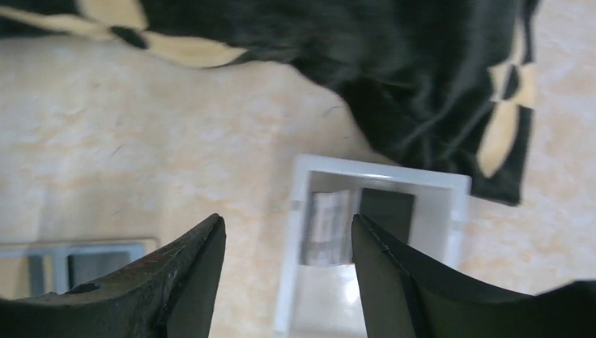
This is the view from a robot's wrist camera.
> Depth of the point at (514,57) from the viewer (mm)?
Around 304 millimetres.
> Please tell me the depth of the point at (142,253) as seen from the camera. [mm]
Around 306 millimetres.
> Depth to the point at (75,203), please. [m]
Around 0.307 metres.
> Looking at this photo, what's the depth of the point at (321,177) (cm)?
Around 24.6 centimetres.
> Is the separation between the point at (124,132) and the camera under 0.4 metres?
Yes.
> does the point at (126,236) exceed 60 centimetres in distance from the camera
No.
